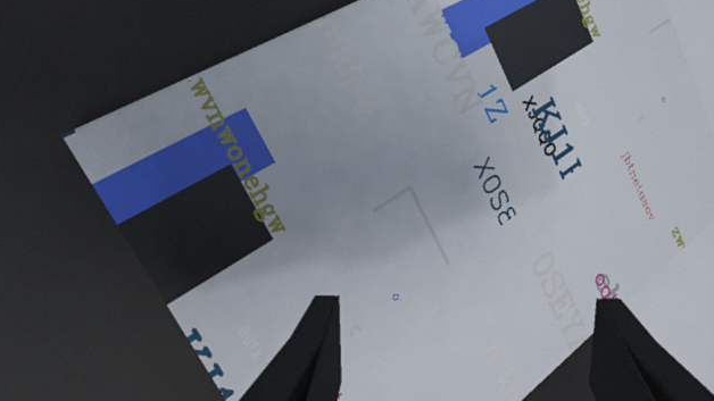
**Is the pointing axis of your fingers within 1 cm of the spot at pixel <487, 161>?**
no

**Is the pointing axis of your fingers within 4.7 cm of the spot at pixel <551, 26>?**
no

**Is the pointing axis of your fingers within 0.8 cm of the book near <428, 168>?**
no

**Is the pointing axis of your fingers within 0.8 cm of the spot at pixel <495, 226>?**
no

